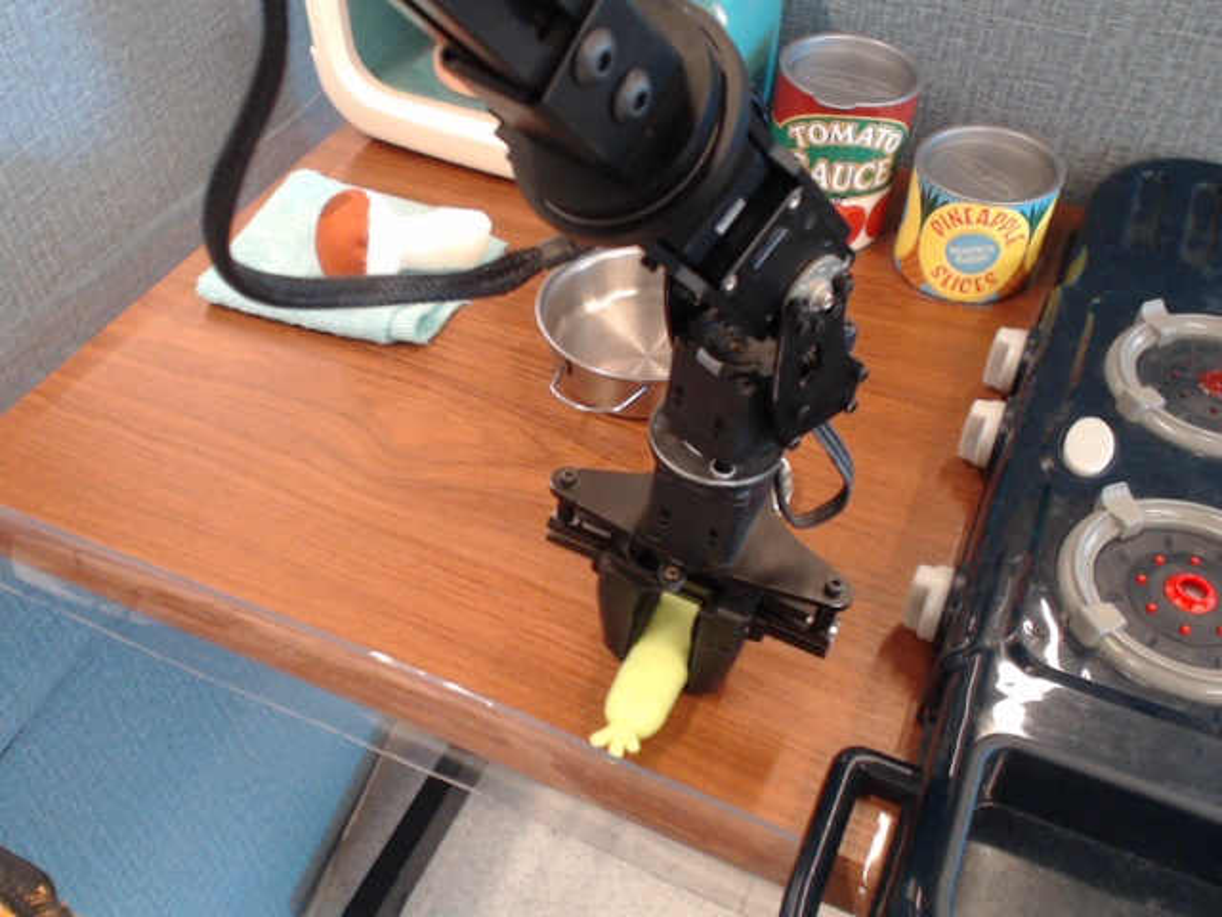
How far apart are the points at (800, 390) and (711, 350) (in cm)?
2.6
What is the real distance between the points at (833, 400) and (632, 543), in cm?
8.9
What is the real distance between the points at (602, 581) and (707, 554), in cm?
4.4
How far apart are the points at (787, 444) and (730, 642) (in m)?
0.08
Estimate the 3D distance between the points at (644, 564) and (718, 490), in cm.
6.4
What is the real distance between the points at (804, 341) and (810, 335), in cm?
0.2
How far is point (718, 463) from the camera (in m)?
0.32
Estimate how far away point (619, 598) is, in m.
0.38
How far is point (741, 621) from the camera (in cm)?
36.0
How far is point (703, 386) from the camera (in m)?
0.31
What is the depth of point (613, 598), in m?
0.38
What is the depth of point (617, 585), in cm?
37.5
